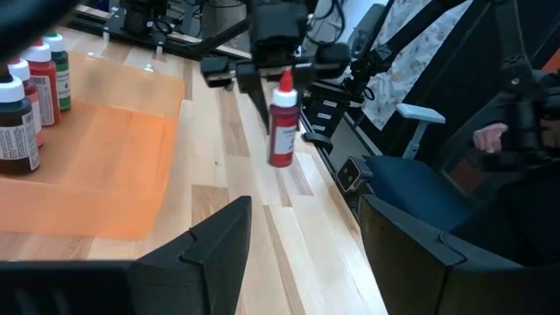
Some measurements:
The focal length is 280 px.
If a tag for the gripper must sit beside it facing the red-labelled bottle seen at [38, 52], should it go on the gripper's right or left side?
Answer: left
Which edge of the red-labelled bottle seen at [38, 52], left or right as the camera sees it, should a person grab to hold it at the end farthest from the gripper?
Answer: left
